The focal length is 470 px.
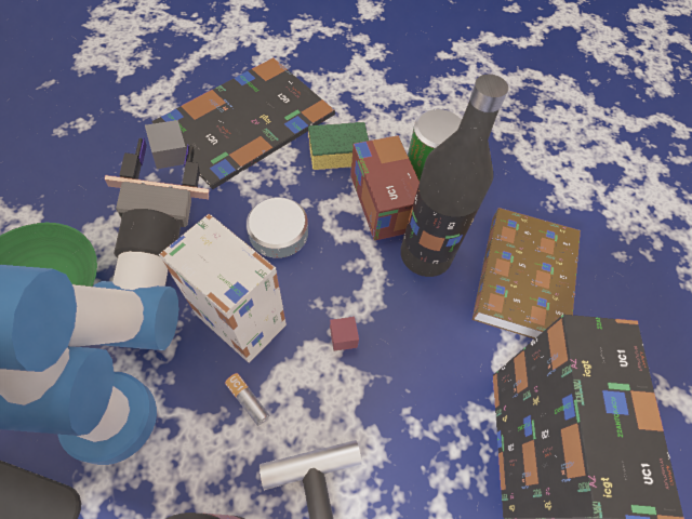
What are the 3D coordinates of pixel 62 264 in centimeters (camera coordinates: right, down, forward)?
(-38.6, 0.7, 64.5)

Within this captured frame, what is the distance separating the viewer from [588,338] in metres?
0.413

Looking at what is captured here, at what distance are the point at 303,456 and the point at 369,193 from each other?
0.345 metres

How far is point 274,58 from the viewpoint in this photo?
853 mm

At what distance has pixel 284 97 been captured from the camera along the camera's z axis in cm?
80.7

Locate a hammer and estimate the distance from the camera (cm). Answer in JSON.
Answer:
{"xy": [311, 474], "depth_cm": 51.3}

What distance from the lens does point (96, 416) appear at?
16.93 inches

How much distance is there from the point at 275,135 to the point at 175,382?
407 millimetres

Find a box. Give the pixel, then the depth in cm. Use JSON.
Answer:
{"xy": [227, 285], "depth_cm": 46.7}

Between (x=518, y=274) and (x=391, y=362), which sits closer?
(x=391, y=362)

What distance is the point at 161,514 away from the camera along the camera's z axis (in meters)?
0.511

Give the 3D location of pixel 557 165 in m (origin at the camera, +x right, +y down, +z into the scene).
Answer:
(0.345, -0.153, 0.774)

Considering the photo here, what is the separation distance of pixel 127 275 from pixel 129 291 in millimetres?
28

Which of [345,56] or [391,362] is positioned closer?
[391,362]

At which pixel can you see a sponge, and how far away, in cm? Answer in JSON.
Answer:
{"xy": [334, 144], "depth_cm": 72.4}

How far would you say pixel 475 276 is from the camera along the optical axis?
66.8cm

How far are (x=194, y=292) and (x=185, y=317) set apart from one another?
0.139 m

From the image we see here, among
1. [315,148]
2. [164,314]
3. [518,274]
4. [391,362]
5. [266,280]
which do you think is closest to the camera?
[266,280]

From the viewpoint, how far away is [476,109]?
1.414 ft

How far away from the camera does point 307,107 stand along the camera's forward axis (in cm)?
79.8

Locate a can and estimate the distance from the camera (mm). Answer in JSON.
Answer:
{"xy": [277, 227], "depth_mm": 652}
